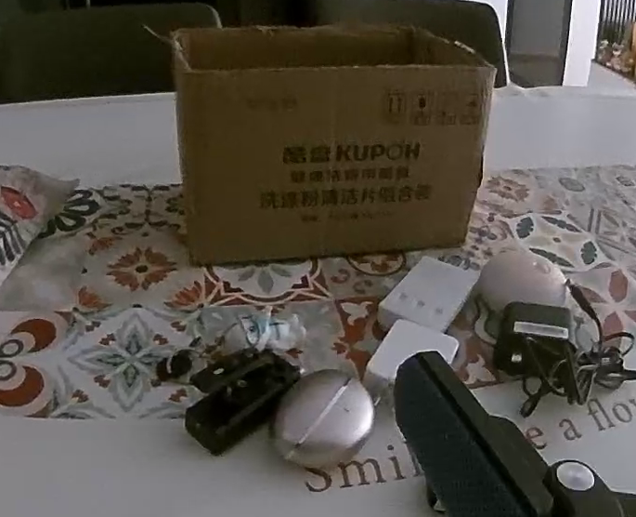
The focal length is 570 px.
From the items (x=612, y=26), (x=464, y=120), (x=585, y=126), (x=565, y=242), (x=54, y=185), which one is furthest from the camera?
(x=612, y=26)

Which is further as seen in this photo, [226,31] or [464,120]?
[226,31]

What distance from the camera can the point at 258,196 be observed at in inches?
15.77

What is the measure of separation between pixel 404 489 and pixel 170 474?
0.123 meters

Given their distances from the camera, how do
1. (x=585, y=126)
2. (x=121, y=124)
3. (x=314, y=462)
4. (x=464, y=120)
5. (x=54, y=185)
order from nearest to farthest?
(x=314, y=462), (x=464, y=120), (x=54, y=185), (x=121, y=124), (x=585, y=126)

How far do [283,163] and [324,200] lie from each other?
45mm

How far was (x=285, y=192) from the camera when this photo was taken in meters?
0.405

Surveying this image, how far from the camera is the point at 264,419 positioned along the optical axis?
1.018ft

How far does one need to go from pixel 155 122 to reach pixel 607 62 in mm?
2714

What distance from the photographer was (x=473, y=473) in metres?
0.087

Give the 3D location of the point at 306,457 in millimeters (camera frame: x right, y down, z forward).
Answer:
(-2, 101, 283)

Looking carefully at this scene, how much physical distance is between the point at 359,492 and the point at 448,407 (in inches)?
8.21

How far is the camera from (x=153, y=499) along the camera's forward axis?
26.4 centimetres

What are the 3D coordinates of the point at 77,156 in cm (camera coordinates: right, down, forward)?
(-26.3, -11.1, 58.1)

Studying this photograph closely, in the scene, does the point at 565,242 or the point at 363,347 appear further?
the point at 565,242

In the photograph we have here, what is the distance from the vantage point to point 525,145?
685mm

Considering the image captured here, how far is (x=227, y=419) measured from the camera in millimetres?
293

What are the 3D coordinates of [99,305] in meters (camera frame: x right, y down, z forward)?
(-0.152, 0.035, 0.382)

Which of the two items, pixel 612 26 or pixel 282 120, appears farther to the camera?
pixel 612 26

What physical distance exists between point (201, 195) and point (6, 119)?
45.6 cm

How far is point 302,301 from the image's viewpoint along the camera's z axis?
409 mm

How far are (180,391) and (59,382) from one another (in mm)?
75

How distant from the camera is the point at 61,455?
276 millimetres
